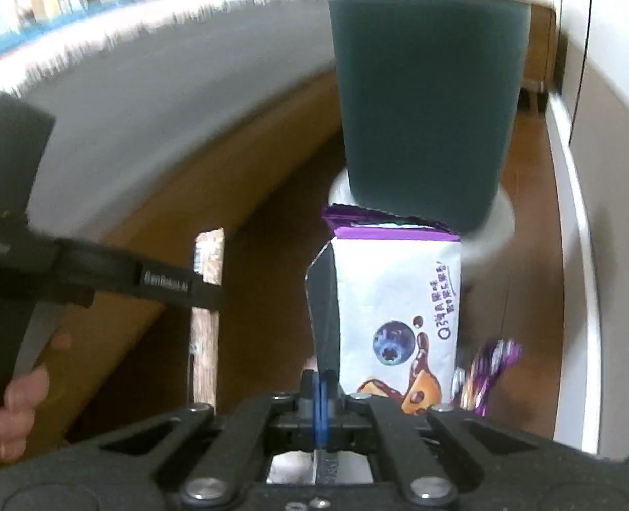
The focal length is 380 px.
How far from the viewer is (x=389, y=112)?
37.9cm

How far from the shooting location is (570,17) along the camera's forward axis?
0.86 m

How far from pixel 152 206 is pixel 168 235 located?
3.8 cm

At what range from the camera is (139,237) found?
0.37m

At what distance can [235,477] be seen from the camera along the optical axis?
56 mm

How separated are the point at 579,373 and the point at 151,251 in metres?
0.54

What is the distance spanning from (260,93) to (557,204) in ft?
2.31

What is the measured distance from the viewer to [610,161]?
1.486ft

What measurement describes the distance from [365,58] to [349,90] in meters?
0.05

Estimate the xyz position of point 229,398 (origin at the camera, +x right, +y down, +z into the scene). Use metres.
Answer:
(-0.120, 0.197, 0.492)

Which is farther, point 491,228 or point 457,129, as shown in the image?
point 491,228

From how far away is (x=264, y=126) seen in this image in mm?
532

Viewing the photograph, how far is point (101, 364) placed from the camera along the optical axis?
339 millimetres

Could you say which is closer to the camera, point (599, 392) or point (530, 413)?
point (599, 392)

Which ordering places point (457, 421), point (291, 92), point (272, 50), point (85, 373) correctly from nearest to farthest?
point (457, 421)
point (85, 373)
point (272, 50)
point (291, 92)

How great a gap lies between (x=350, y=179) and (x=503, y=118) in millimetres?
215

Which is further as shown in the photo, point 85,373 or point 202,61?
point 202,61

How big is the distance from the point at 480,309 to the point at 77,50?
64.6cm

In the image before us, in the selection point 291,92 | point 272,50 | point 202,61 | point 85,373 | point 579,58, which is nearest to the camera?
point 85,373

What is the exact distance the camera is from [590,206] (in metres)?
0.54

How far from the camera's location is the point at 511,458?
5.8 cm

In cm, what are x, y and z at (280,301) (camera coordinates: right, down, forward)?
(-5.6, 7.5, 61.8)

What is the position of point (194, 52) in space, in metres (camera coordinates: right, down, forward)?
(-0.143, -0.245, 0.393)
